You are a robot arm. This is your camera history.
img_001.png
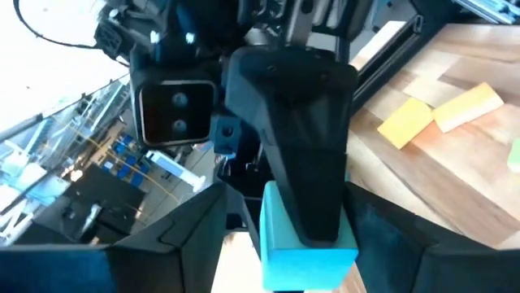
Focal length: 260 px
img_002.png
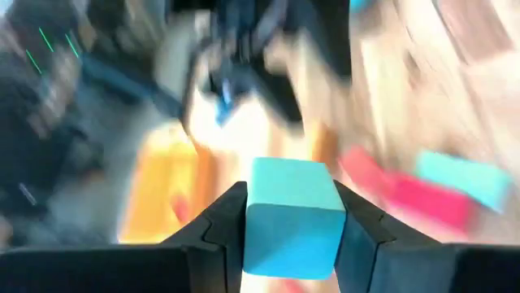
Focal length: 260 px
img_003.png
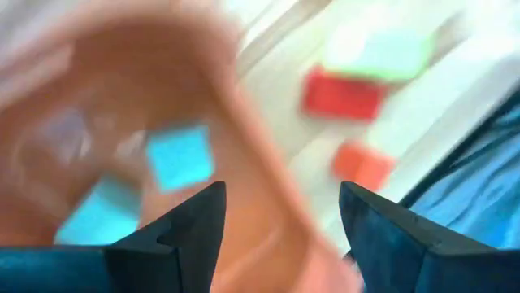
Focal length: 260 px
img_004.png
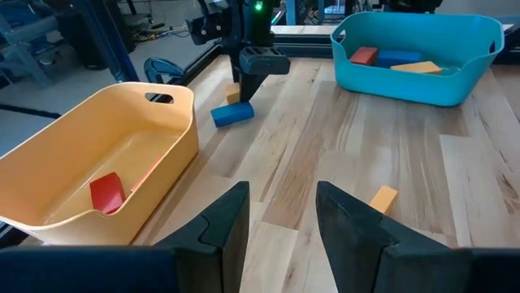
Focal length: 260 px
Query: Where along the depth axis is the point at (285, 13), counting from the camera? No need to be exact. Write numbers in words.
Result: One hundred sixty-six centimetres.
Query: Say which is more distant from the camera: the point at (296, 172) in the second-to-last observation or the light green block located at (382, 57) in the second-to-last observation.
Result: The point at (296, 172) in the second-to-last observation.
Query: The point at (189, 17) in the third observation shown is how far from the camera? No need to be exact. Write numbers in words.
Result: Fifteen centimetres.
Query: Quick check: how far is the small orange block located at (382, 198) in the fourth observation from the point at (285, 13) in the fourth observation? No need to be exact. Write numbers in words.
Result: One hundred seventy centimetres.
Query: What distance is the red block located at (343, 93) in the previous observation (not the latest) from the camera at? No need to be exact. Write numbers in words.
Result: Twenty centimetres.
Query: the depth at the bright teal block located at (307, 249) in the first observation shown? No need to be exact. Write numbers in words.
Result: Eight centimetres.
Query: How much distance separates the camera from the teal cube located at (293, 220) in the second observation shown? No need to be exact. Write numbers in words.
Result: Eight centimetres.
